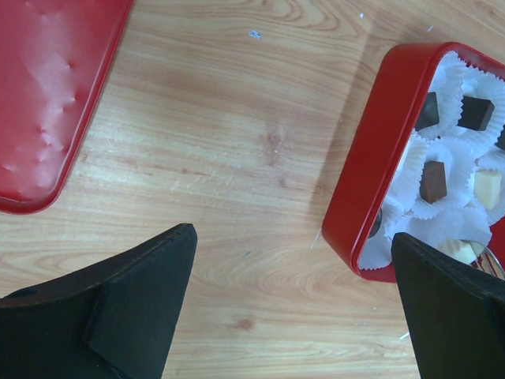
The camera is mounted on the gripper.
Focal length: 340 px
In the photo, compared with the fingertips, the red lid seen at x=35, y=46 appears higher.
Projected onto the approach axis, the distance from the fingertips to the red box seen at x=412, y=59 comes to 14.5cm.
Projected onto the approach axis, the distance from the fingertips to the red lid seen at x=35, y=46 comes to 10.4cm.
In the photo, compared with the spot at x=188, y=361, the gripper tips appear higher.
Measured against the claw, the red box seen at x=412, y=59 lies right.
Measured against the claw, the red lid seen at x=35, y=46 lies left.
